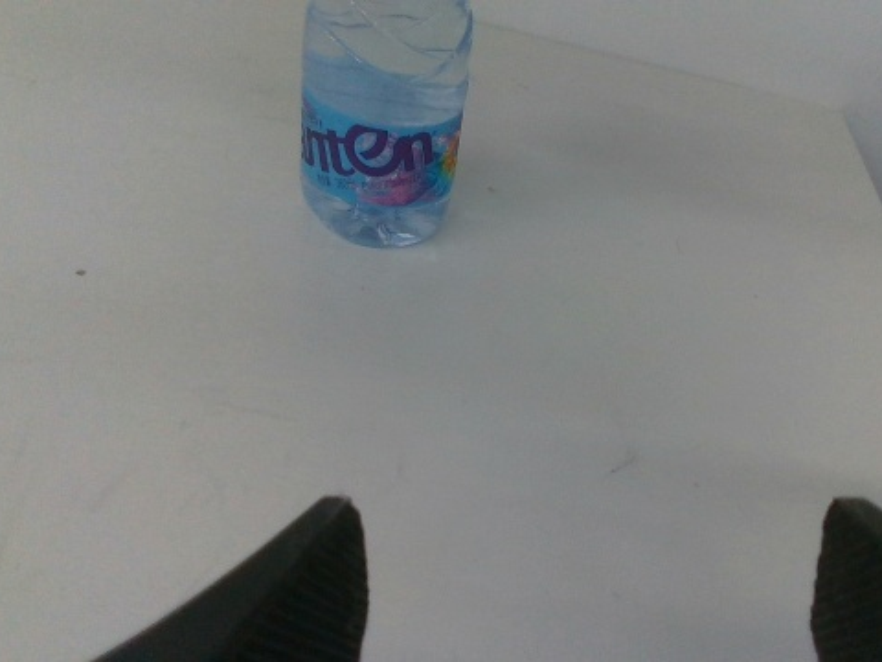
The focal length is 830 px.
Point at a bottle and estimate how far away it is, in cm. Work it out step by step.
Location: (399, 91)
Opposite edges: (302, 123), (460, 123)
Size in pixels = 460 - 302 = 158 px
Physical size ≈ 6.5 cm
Depth = focal length · physical size / size in pixels = 830 · 6.5 / 158 = 34.1 cm
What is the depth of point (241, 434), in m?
0.279
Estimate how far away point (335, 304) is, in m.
0.335
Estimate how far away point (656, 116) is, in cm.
53.3
